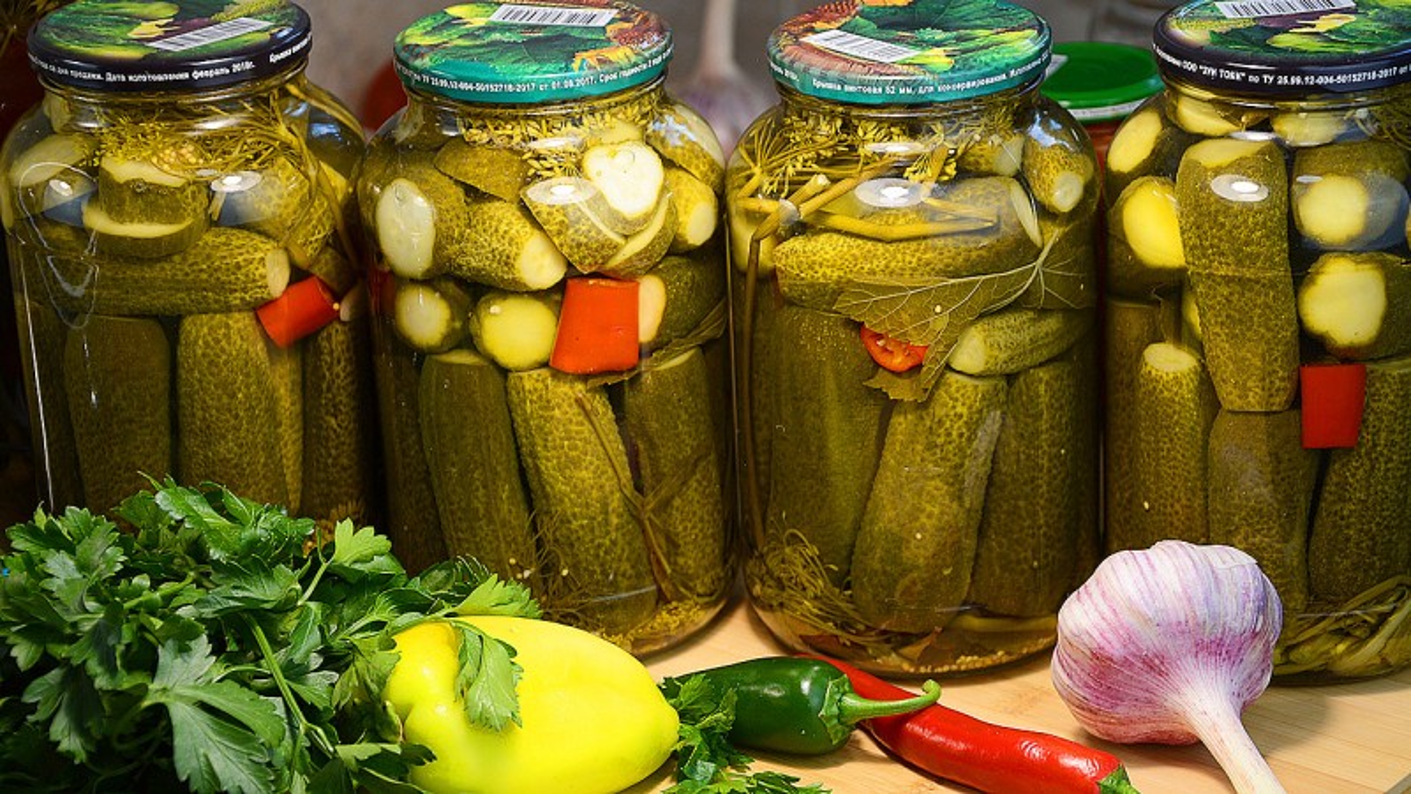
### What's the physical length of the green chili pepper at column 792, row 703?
Approx. 8.0cm

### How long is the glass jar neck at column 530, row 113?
Approx. 7.9cm

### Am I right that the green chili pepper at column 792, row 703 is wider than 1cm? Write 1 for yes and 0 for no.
1

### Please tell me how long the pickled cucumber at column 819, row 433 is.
Approx. 8.2cm

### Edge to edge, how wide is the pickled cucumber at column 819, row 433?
Approx. 3.7cm

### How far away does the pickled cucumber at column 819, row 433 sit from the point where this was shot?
Approx. 94.2cm

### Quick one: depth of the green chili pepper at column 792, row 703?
Approx. 92.0cm

